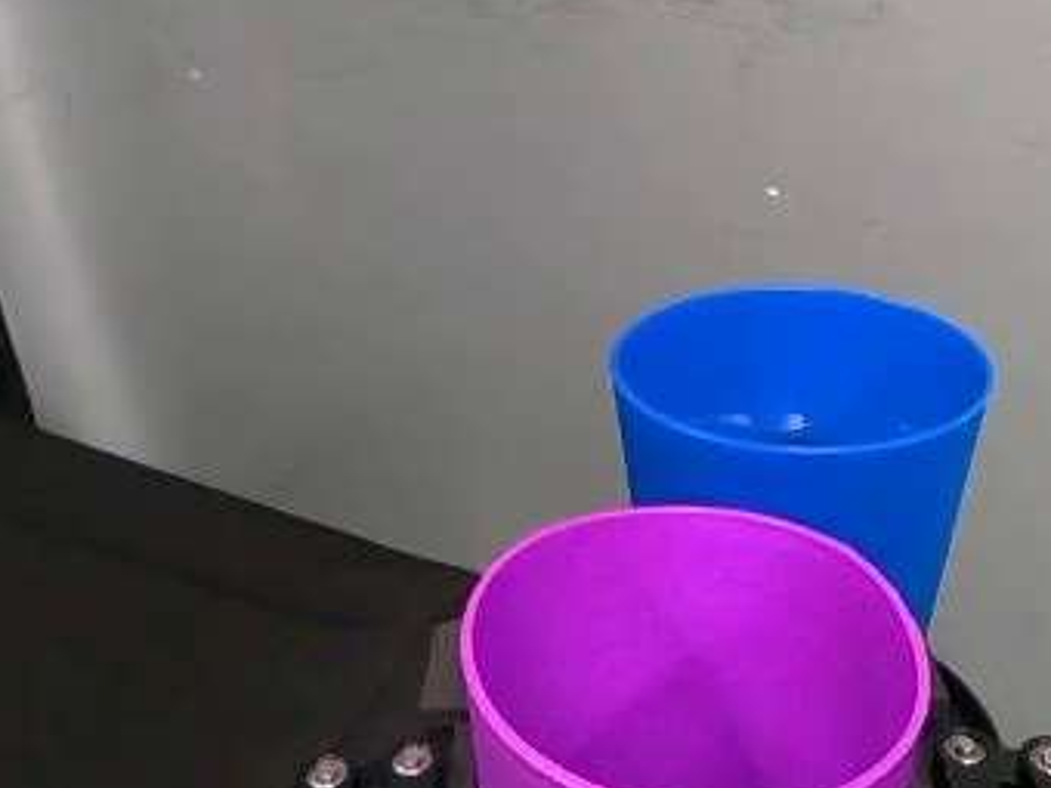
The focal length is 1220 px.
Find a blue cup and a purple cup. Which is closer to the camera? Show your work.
Blue cup: at (805, 406), depth ≈ 23.2 cm
Purple cup: at (684, 715), depth ≈ 15.8 cm
Comparison: 15.8 < 23.2
Answer: purple cup
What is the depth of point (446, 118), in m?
0.732
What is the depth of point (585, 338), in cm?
74.9
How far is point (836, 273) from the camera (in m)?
0.652
